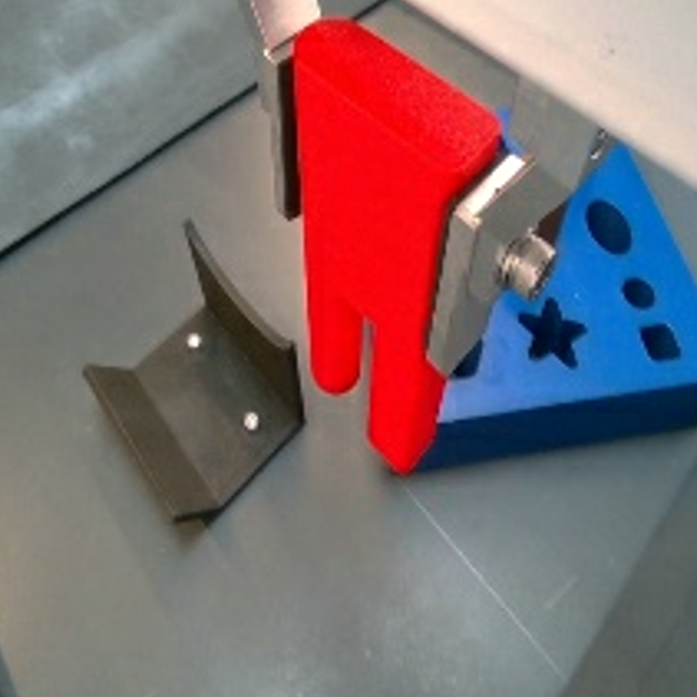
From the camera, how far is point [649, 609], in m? 0.295 meters.
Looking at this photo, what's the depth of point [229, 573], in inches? 13.1 inches.
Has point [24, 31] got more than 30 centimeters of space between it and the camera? Yes.
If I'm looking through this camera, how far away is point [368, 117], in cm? 11.5 centimeters.
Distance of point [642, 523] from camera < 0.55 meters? Yes.
